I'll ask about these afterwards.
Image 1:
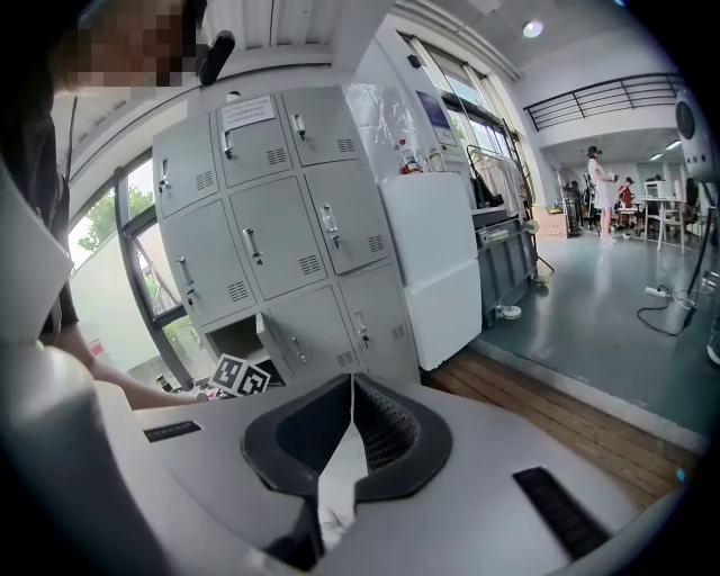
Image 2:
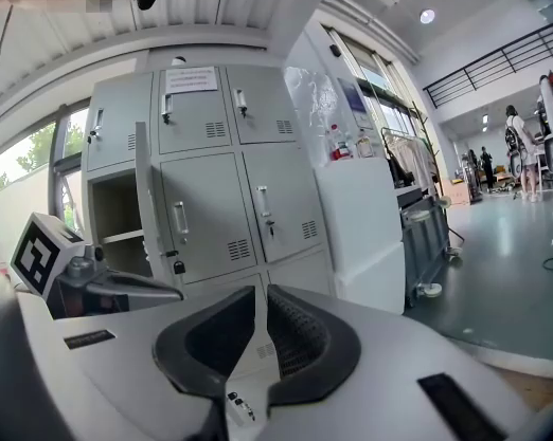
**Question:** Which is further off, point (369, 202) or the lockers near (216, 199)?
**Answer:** Point (369, 202).

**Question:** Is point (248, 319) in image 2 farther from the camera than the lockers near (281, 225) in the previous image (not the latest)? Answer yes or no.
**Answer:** No.

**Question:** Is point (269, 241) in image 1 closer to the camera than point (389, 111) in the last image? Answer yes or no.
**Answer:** Yes.

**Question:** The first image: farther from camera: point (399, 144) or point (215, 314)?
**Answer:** Point (399, 144).

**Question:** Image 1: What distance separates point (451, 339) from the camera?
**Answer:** Approx. 87.8 cm.

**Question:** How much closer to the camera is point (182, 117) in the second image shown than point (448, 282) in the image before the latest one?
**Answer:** 33.3 cm.

